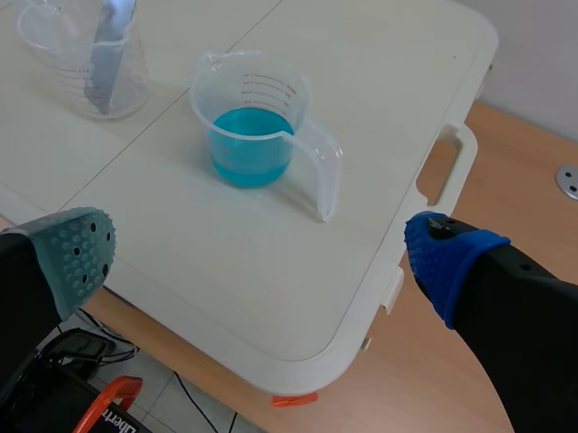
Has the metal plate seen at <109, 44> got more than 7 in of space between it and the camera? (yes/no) Yes
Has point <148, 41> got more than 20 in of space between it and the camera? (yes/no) No
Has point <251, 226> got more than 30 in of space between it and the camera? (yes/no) No
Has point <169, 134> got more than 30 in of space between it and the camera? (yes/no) No
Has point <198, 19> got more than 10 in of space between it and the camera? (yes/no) Yes
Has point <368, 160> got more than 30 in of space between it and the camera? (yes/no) No
